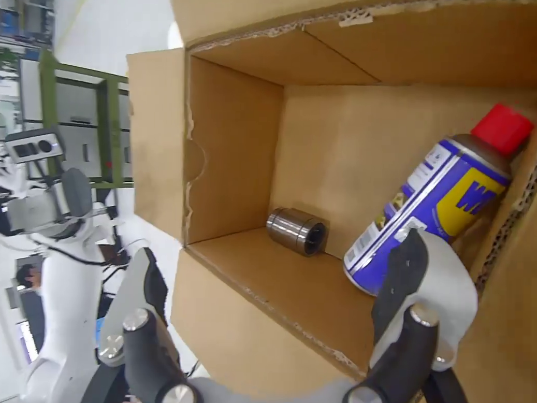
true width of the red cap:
3.3 centimetres.
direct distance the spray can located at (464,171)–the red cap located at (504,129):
3.9 centimetres.
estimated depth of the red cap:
16.6 centimetres.
